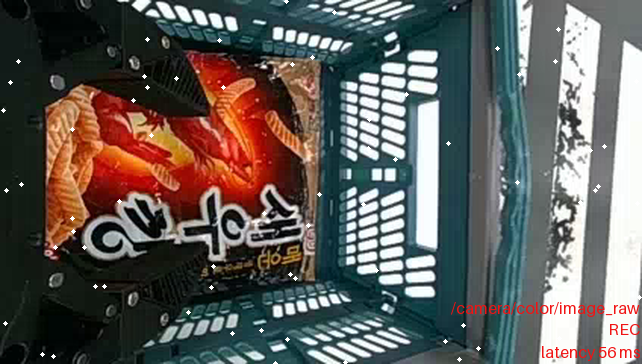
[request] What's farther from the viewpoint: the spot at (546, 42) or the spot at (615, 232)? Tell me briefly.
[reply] It's the spot at (615, 232).
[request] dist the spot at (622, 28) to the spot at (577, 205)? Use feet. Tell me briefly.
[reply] My estimate is 4.2 ft.
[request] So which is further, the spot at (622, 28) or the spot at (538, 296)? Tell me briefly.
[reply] That would be the spot at (622, 28).
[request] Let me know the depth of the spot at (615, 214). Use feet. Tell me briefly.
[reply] Looks like 7.3 ft.
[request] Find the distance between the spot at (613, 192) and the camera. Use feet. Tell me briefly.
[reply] Roughly 7.2 ft.
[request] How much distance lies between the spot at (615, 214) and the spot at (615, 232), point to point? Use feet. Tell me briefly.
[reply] Roughly 0.4 ft.
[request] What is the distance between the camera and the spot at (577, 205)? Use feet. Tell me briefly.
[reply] Roughly 6.5 ft.
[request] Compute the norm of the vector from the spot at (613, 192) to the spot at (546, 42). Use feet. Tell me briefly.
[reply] Around 3.9 ft.
